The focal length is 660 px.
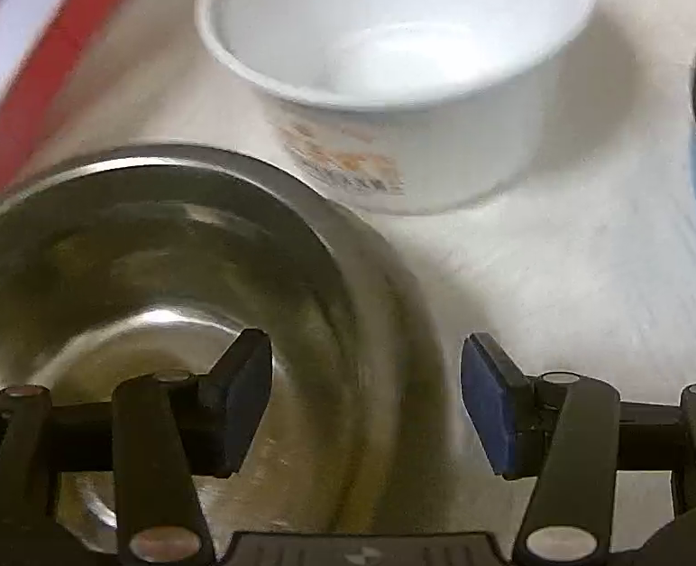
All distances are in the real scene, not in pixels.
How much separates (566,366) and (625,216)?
69 millimetres

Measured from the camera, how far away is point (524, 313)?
9.00 inches

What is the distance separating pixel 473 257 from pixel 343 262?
90 mm

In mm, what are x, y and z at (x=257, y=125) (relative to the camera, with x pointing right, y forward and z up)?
(-42, 304, 73)

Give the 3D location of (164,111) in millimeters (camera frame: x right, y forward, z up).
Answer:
(-91, 313, 83)

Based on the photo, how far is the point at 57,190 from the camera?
0.619 ft

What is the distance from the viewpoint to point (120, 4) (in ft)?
1.023

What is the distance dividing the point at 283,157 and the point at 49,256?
0.408 ft

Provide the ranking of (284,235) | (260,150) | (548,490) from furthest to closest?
(260,150)
(284,235)
(548,490)

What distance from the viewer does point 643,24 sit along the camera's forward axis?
0.295 m

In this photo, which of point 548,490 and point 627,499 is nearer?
point 548,490

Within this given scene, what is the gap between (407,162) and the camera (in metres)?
0.219

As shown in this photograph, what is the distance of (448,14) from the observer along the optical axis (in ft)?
1.003

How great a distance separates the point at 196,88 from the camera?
0.320 metres

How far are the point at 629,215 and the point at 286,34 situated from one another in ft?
0.542

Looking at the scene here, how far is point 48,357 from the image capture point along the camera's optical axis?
20.3 centimetres

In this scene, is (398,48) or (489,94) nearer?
(489,94)
